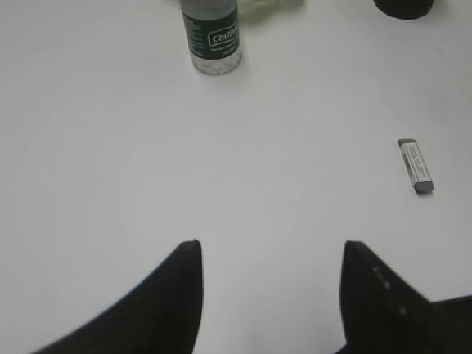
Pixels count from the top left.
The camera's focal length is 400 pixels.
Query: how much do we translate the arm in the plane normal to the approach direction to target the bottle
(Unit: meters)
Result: left by 0.056 m and up by 0.058 m
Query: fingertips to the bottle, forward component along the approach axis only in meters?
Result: 0.330 m
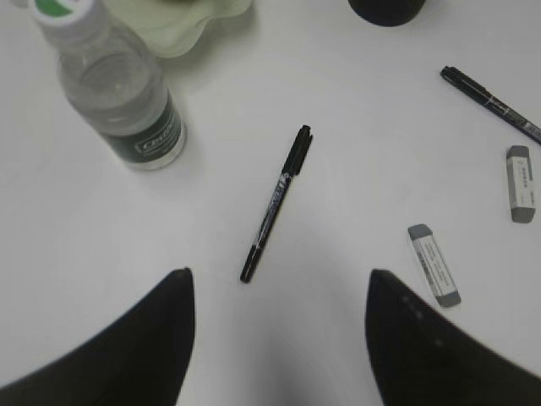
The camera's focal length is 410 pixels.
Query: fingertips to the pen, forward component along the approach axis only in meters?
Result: 0.214 m
